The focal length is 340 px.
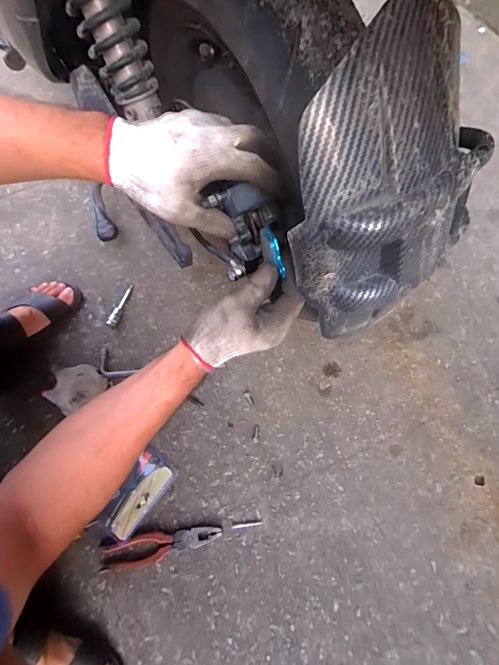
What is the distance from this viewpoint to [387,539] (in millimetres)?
553

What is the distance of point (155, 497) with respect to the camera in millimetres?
573

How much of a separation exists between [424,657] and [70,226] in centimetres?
104.1

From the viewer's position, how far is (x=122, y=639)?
0.53 meters

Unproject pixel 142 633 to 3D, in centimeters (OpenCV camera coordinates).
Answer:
(-16.6, 46.8, 52.7)

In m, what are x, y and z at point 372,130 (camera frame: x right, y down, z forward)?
(0.079, -0.129, 0.217)

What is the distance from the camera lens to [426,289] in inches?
27.74

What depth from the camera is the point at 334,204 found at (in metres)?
0.24

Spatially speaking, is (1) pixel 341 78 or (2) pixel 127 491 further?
(2) pixel 127 491

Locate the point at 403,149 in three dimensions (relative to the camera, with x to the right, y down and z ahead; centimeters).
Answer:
(10.1, -12.0, 22.3)

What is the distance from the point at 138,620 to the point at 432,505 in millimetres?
507

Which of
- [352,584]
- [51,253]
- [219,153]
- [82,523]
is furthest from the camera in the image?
[51,253]

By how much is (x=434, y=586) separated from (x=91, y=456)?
56.4 centimetres

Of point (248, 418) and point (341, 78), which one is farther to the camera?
point (248, 418)

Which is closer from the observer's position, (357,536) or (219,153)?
(219,153)

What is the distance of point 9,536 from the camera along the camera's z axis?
0.28 m

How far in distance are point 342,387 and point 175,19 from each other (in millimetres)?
568

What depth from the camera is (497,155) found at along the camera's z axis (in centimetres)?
84.3

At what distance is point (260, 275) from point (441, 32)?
21.2cm

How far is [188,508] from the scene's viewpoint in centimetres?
57.7

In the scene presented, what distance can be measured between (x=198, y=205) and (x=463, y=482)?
61.6 centimetres

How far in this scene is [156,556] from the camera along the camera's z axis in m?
0.55

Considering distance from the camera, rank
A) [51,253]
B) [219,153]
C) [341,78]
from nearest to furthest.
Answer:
[341,78], [219,153], [51,253]
